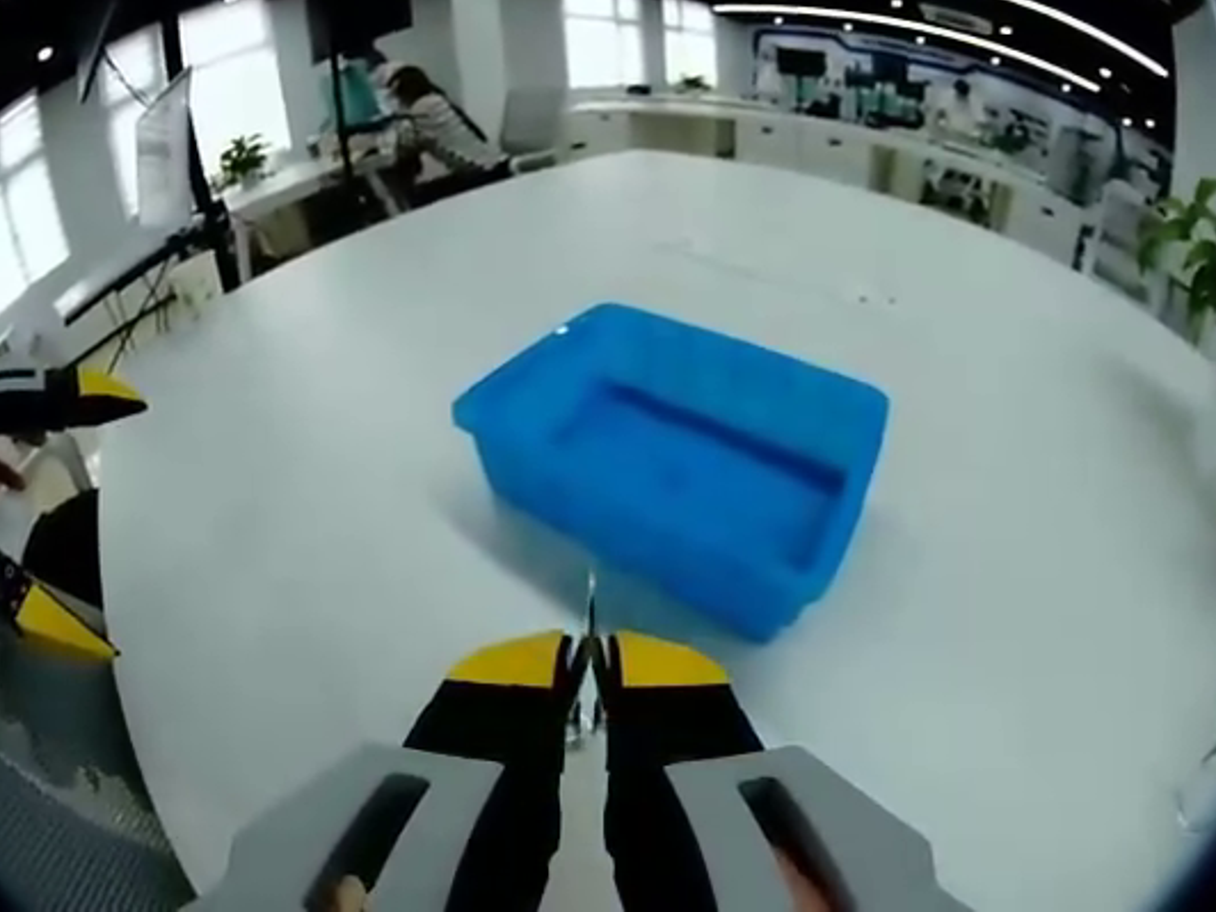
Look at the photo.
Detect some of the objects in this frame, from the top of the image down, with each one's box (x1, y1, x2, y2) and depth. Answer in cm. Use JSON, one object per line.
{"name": "black computer monitor", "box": [777, 48, 827, 78], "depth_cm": 401.7}
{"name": "black computer monitor", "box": [873, 50, 907, 85], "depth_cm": 342.1}
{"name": "white office chair", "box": [498, 89, 567, 174], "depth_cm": 217.3}
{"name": "white desk", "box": [565, 96, 1086, 267], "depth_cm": 213.0}
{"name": "green potted plant", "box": [219, 135, 267, 187], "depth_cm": 213.5}
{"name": "white desk", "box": [219, 153, 391, 283], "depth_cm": 151.2}
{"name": "blue plastic bin", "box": [453, 304, 887, 640], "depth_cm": 22.9}

